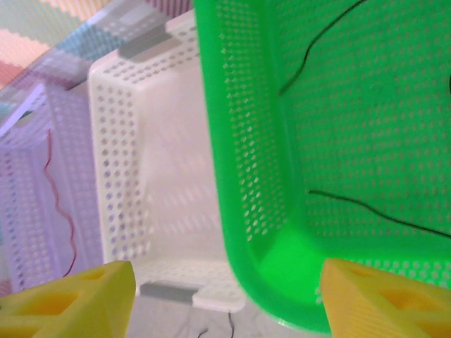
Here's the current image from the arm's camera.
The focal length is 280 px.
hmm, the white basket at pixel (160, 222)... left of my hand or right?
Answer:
Left.
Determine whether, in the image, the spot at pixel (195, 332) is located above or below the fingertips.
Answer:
Below.
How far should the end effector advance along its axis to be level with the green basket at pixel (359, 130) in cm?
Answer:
~19.1 cm.
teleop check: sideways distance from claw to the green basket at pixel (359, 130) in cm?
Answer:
13.2 cm right.
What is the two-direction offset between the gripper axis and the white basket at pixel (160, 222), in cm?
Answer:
9.5 cm left and 18.1 cm down.
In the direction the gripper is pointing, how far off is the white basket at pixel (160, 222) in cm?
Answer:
~26.9 cm.
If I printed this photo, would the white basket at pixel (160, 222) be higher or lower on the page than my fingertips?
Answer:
Higher.
